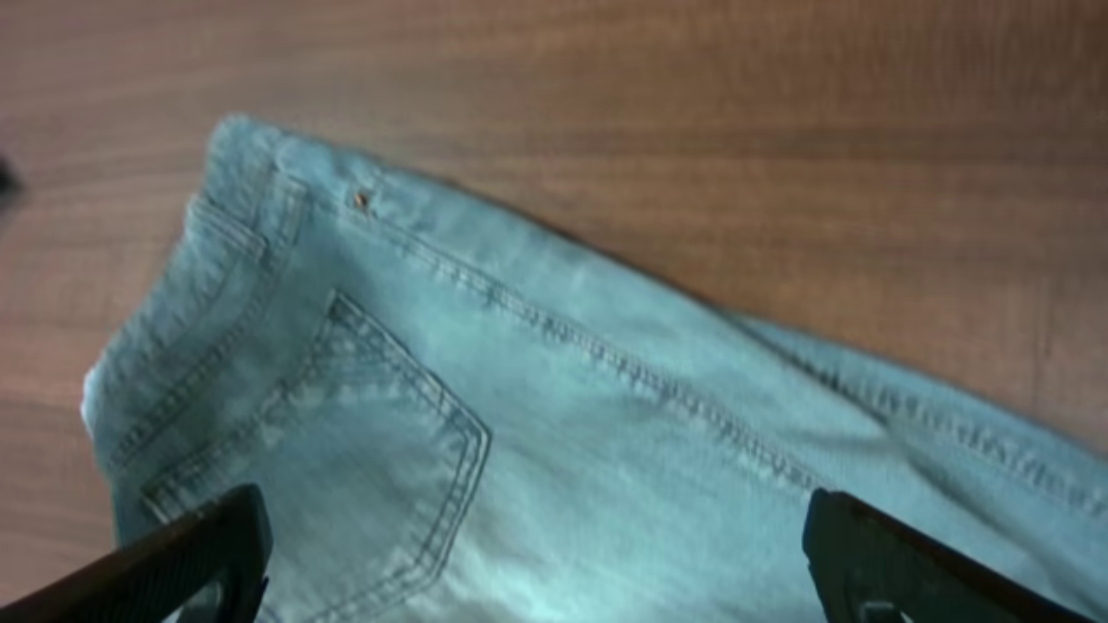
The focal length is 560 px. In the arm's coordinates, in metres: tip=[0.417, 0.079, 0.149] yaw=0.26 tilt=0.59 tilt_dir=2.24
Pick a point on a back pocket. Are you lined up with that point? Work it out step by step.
Back pocket: at (359, 447)
Where the gripper would land: (642, 427)
Offset right in the image ≈ -0.143 m
Offset up in the image ≈ -0.015 m
Image right, in the arm's axes = (cos(yaw), sin(yaw)) = (cos(0.26), sin(0.26)) = (0.966, 0.257)
Image up, in the arm's axes = (-sin(yaw), cos(yaw)) = (-0.257, 0.966)
Move = offset right × image right + offset up × image up = -0.143 × (0.966, 0.257) + (-0.015) × (-0.257, 0.966) = (-0.134, -0.051) m
Target = tip + move = (0.417, 0.079) + (-0.134, -0.051) = (0.283, 0.028) m
Length of the move = √((-0.134)² + (-0.051)²) = 0.143 m
Lined up (within 0.02 m)? 0.143 ≥ 0.02, so no
